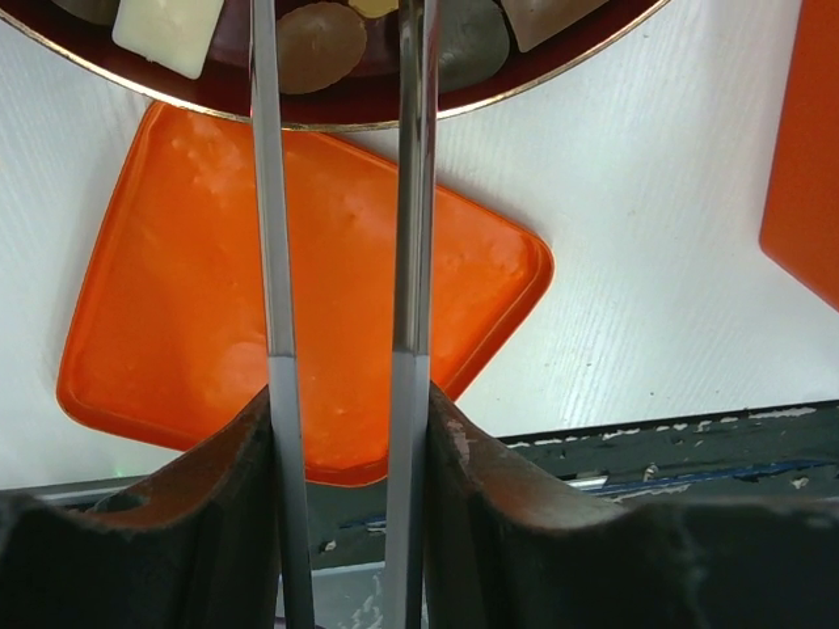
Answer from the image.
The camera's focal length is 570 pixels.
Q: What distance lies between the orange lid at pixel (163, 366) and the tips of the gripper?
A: approx. 15.5 centimeters
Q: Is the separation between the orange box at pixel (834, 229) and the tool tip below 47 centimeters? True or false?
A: true
